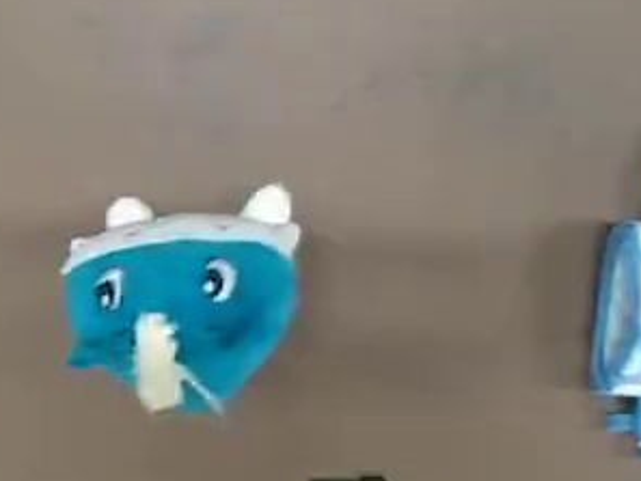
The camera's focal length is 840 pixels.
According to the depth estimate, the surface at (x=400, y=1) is 608 millimeters from the camera.
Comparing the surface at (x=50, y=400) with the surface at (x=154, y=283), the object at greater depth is the surface at (x=50, y=400).
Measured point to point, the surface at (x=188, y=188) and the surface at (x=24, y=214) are 126 millimeters apart.
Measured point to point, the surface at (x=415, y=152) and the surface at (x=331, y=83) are 80 millimeters apart.
